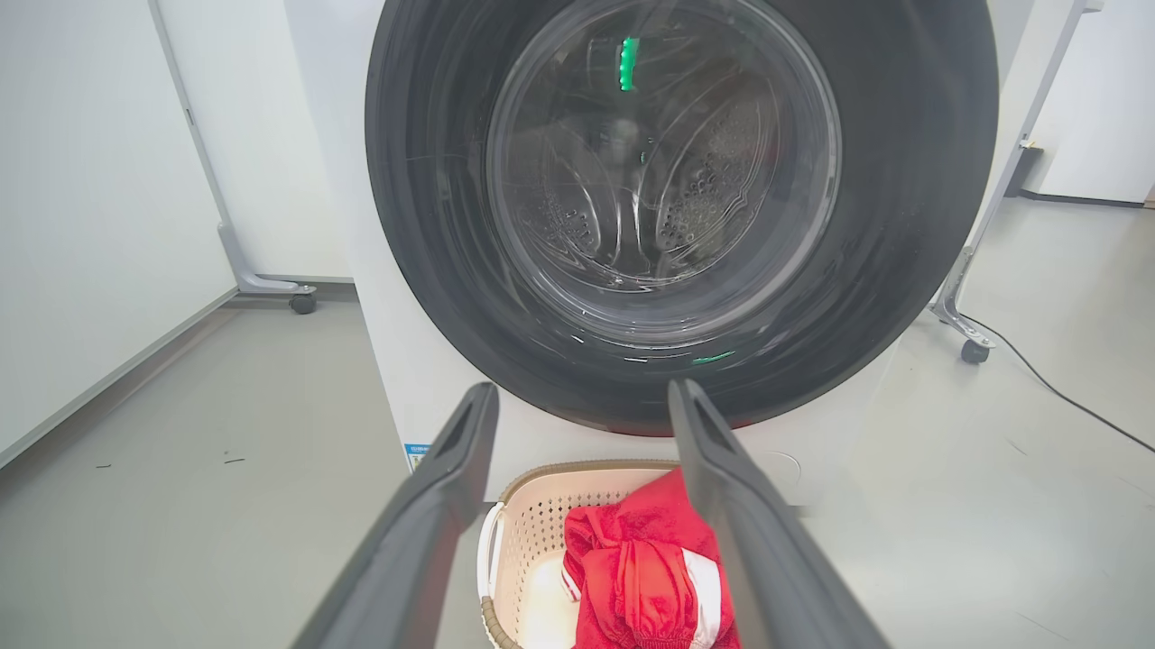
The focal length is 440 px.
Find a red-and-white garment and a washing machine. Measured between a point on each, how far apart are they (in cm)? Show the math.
Red-and-white garment: pixel (643, 573), depth: about 42.0 cm
Washing machine: pixel (655, 183), depth: about 40.1 cm
Offset across the image: about 36.7 cm
Depth offset = 42.0 - 40.1 = 1.9 cm
Total distance = sqrt(offset across the image^2 + depth offset^2) = sqrt(36.7^2 + 1.9^2) = 36.7 cm
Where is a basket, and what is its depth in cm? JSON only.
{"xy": [527, 607], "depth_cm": 47.5}
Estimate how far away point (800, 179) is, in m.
0.366
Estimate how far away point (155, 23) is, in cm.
73.0
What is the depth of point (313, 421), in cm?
73.8
